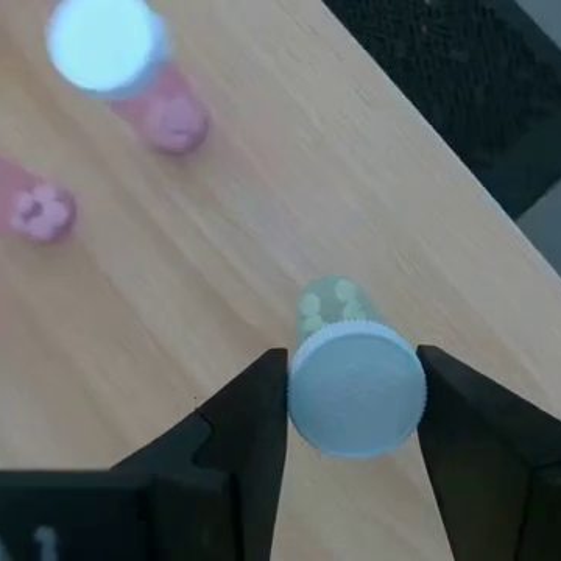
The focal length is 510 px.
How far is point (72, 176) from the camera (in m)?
0.18
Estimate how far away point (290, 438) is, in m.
0.17
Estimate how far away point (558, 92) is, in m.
0.59
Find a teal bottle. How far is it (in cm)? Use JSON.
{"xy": [356, 382], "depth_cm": 9.3}
